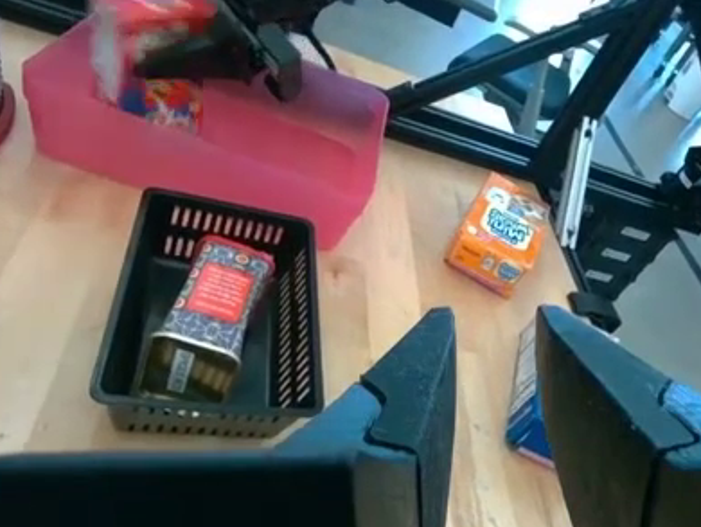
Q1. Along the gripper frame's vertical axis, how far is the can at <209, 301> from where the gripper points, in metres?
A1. 0.088 metres down

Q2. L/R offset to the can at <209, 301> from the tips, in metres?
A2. 0.133 metres to the left

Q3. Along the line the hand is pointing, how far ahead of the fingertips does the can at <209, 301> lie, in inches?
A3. 7.1 inches

